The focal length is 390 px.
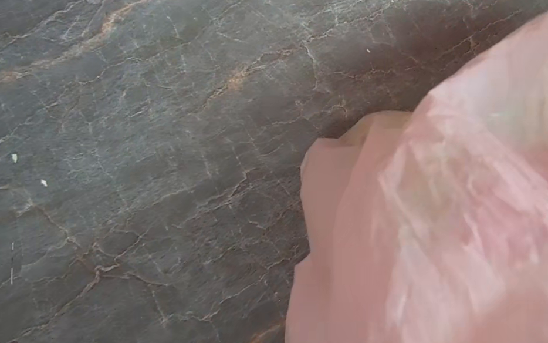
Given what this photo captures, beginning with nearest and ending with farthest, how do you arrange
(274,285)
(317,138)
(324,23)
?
1. (274,285)
2. (317,138)
3. (324,23)

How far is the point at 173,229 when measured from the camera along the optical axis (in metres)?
0.292

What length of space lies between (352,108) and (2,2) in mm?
292

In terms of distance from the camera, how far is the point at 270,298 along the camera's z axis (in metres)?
0.266

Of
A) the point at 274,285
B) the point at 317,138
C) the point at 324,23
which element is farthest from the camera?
the point at 324,23

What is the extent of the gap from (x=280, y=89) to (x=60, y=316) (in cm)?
19.7

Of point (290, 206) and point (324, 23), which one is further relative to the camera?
point (324, 23)

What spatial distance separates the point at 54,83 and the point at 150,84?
0.069 meters

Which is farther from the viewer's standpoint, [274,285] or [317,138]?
[317,138]

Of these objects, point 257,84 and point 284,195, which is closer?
point 284,195

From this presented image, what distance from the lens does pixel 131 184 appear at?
30.7cm

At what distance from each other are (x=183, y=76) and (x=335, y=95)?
4.61 inches

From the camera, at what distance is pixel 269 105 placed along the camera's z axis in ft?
1.024

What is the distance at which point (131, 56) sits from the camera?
34.3 centimetres

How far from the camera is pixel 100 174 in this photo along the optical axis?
0.313 m

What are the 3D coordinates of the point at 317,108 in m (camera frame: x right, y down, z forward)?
(0.035, -0.045, 0.305)

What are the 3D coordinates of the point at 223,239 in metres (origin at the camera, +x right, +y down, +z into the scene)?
(-0.030, 0.042, 0.284)

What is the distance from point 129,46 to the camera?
347 millimetres

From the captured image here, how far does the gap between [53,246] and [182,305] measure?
0.307ft

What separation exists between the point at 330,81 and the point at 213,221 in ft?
0.428

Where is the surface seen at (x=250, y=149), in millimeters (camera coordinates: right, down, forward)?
(-13, -15, 303)

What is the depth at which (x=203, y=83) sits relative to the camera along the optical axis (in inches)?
12.85

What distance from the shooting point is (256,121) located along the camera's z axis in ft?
1.014
